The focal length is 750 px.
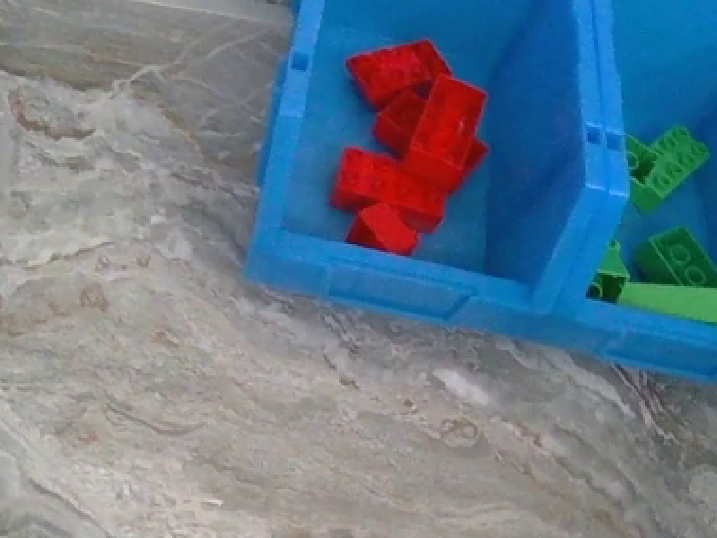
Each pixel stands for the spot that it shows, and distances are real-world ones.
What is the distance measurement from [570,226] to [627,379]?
129 millimetres

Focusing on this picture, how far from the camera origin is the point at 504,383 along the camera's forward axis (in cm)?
41.1

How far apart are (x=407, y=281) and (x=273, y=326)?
78mm

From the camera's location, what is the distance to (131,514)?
32.6 cm

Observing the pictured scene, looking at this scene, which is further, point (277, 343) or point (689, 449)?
point (689, 449)

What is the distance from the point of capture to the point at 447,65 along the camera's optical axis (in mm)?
518

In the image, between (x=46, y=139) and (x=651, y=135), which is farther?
(x=651, y=135)

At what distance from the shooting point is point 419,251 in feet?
1.43

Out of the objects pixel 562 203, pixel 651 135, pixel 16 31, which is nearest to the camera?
pixel 562 203

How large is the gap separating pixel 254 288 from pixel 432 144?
0.13m

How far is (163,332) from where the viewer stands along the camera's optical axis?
1.234ft

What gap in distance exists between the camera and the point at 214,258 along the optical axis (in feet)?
1.33

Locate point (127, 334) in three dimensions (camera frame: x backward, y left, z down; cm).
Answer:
(-37.0, 11.8, 3.3)

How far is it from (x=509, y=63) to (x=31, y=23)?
0.989ft

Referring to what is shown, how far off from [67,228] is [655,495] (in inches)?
13.67

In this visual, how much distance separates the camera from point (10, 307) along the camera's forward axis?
1.186 feet

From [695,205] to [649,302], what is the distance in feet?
0.46

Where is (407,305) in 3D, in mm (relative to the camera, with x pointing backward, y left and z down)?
(-384, -25, 19)

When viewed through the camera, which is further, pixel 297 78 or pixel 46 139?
pixel 46 139

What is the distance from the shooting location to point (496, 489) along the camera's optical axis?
37.8cm

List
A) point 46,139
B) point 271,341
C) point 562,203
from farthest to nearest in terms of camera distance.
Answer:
point 46,139 → point 271,341 → point 562,203

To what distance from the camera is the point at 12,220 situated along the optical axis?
0.39m

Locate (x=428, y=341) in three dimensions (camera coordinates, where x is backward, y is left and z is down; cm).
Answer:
(-41.3, -3.8, 4.1)
